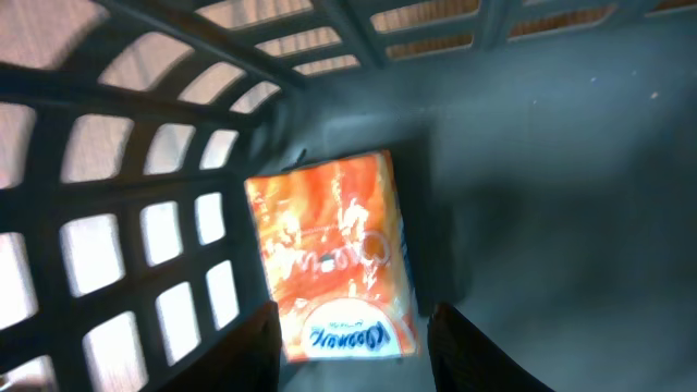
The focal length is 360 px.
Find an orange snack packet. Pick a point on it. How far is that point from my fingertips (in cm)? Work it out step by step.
Where the fingertips would meet: pixel (347, 321), depth ≈ 9.5 cm
Orange snack packet: pixel (328, 218), depth ≈ 12.3 cm
Ahead = object depth − fingertip depth = 12.3 − 9.5 = 2.8 cm
Right of the fingertips ≈ -0.7 cm
Down from the fingertips ≈ -2.6 cm
Distance = √(ahead² + right² + down²) = √(2.8² + (-0.7)² + (-2.6)²) = 3.9 cm
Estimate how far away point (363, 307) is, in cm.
12.4
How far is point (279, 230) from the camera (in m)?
0.128
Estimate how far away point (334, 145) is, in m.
0.147
